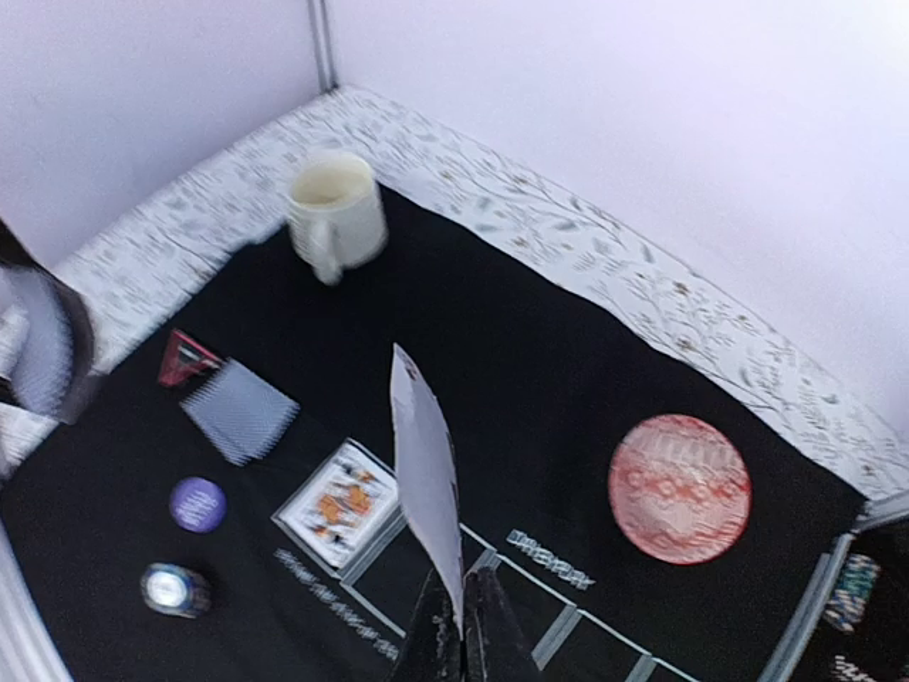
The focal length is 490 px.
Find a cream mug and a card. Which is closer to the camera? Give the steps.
Cream mug: pixel (337, 215), depth ≈ 43.7 cm
Card: pixel (425, 469), depth ≈ 9.5 cm
Comparison: 9.5 < 43.7
Answer: card
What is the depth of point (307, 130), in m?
0.647
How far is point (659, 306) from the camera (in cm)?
48.0
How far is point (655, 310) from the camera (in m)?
0.477
